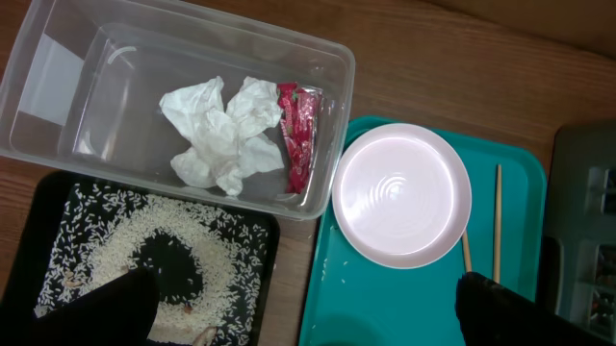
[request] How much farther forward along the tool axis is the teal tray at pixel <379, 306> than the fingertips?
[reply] 21.7 cm
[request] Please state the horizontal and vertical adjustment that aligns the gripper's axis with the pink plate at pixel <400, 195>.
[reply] 12.3 cm right / 13.7 cm down
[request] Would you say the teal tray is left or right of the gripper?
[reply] right
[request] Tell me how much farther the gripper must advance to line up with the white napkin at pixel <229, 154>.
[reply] 26.0 cm
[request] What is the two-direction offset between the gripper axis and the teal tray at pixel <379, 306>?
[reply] 9.2 cm right / 25.9 cm down
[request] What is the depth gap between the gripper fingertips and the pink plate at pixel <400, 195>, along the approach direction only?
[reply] 29.2 cm
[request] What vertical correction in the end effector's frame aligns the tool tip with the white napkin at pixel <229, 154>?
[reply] 6.5 cm down
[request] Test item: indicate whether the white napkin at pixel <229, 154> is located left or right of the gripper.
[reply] left
